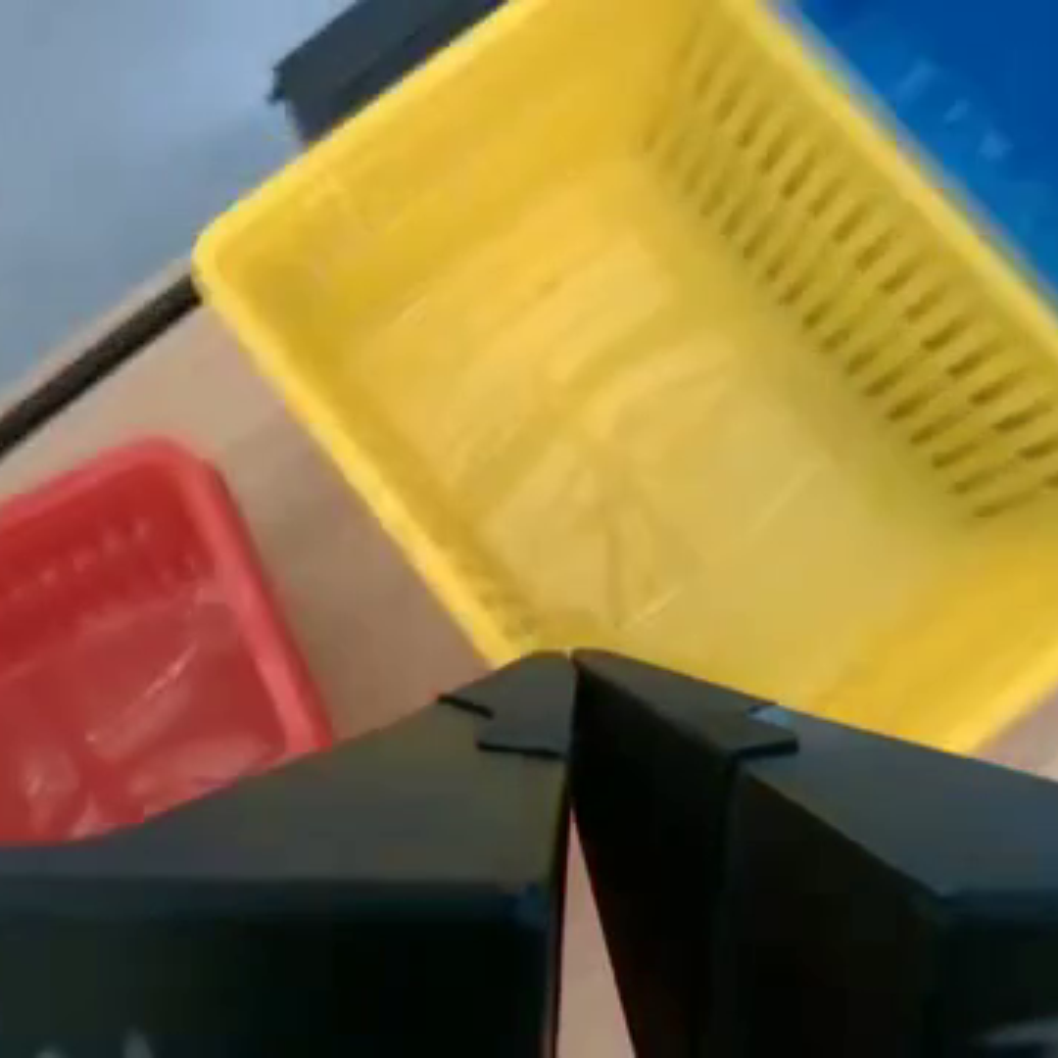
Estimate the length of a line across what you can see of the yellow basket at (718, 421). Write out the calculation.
Physical size ≈ 15.9 cm
Edges: (435, 59), (986, 736)
Size in pixels = √((986 − 435)² + (736 − 59)²) = 873 px
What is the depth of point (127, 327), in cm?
29.3
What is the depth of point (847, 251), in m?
0.22
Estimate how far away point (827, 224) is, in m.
0.22
